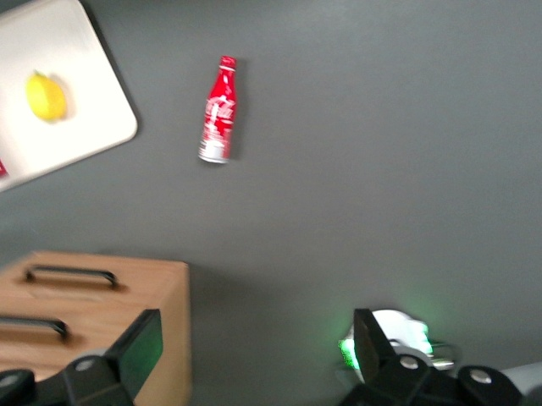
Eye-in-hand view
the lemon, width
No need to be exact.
6 centimeters

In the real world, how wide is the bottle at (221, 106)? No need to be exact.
5 centimeters

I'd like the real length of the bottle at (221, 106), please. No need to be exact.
19 centimeters

